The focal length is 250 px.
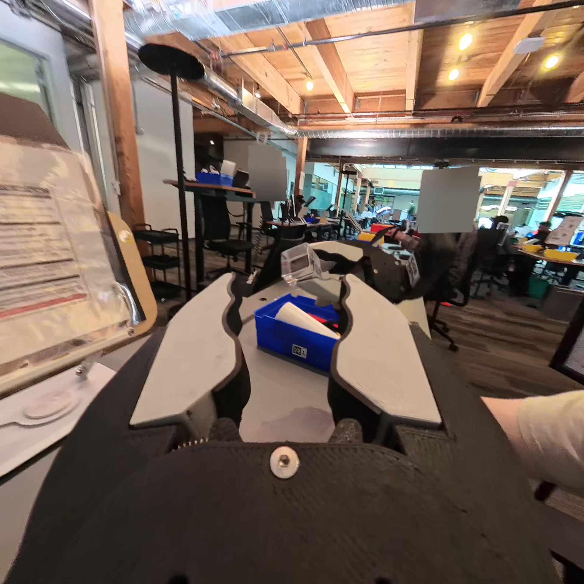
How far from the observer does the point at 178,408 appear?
0.06 m

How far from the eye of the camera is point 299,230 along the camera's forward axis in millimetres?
1538

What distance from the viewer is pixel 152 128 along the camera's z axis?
4.67m

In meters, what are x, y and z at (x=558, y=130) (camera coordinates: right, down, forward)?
(4.588, -2.782, 4.217)

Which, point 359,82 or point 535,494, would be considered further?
point 359,82

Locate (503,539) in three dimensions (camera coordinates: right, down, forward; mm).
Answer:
(37, 44, 43)

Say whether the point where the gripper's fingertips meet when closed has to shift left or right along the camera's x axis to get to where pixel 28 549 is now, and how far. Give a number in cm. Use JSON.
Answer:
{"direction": "left", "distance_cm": 4.4}

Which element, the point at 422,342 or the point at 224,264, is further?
the point at 224,264

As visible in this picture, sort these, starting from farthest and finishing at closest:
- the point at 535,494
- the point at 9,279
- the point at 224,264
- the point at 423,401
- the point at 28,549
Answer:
the point at 224,264, the point at 535,494, the point at 9,279, the point at 423,401, the point at 28,549

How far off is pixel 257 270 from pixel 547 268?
4.63 meters

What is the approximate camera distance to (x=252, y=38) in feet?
12.36

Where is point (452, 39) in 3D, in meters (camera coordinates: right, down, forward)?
(2.261, -3.558, 3.447)

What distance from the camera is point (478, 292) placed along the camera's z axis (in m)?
4.03

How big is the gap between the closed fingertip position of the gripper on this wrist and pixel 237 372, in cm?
8.0

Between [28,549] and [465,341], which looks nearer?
[28,549]

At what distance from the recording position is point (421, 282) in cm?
30.4

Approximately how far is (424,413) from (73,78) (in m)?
5.38

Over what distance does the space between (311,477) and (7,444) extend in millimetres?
568

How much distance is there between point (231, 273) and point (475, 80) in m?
6.59

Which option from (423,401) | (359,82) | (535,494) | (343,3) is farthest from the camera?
(359,82)

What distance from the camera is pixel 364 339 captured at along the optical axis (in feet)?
0.28

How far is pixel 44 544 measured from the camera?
0.04 m

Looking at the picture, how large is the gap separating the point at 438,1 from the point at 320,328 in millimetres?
2735

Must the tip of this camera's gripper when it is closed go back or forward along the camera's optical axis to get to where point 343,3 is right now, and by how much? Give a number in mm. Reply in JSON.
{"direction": "forward", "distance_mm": 1773}

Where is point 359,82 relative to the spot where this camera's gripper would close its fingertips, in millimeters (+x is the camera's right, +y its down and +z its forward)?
(1341, -4150, 4728)

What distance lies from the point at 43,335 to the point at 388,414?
475 mm

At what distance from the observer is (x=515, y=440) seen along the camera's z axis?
0.33 metres
